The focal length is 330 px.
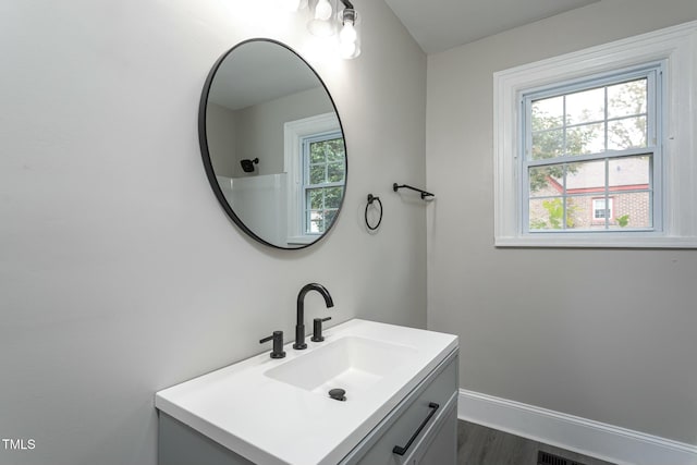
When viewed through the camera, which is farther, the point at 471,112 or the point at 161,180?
the point at 471,112

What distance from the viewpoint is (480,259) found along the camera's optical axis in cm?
227

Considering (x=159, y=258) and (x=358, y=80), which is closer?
(x=159, y=258)

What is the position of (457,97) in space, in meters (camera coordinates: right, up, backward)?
(0.79, 0.97, -2.35)

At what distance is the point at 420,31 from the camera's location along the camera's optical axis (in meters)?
2.17

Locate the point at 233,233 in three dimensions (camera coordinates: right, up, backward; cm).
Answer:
(-37, 0, -104)

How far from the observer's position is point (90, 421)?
28.2 inches

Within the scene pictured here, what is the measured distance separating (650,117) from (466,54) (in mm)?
1166

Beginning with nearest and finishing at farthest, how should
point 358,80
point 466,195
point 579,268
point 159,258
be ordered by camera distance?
point 159,258 → point 358,80 → point 579,268 → point 466,195

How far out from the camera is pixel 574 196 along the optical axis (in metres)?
2.05

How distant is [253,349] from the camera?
1.10 metres

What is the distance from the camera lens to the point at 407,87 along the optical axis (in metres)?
2.17

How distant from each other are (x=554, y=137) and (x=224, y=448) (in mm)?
2395

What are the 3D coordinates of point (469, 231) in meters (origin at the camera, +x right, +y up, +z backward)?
(0.86, 0.01, -2.31)

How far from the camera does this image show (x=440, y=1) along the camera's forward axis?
191 centimetres

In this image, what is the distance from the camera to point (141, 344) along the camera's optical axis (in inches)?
31.5

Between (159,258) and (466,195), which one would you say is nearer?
(159,258)

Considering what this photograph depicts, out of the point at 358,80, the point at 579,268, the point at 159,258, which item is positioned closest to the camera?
the point at 159,258

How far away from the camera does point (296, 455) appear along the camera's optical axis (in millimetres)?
598

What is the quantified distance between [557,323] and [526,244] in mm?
519

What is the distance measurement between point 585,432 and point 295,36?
260cm

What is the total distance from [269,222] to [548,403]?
6.83 ft

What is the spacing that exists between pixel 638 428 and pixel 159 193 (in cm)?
260
